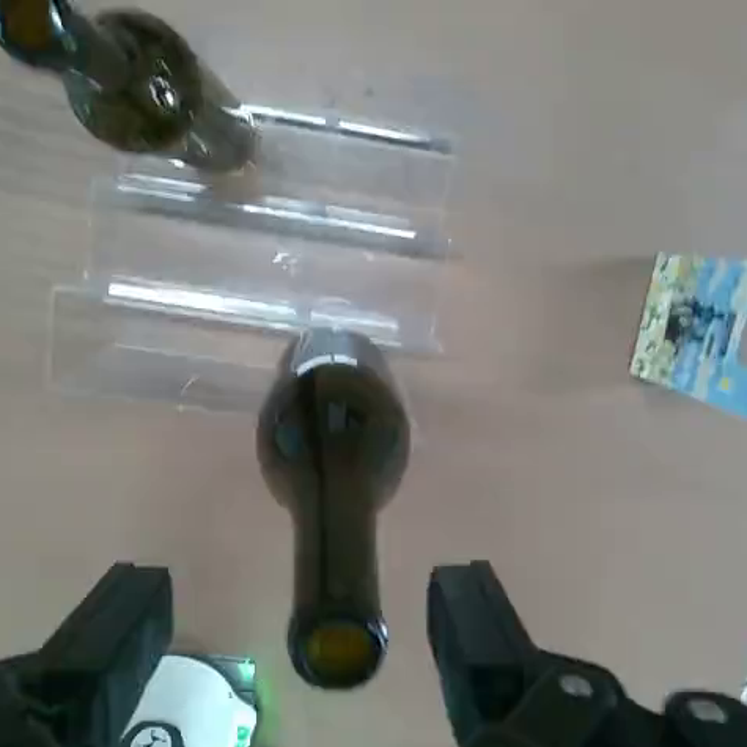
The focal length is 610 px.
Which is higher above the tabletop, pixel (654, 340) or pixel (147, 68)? Pixel (147, 68)
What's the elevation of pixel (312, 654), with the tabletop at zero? 44.0 cm
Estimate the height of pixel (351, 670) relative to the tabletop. 44.1 cm
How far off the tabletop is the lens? 58.5 cm
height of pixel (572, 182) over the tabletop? 0.0 cm
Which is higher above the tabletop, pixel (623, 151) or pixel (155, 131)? Pixel (155, 131)
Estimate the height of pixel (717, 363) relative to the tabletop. 10.8 cm
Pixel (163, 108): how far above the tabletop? 24.6 cm
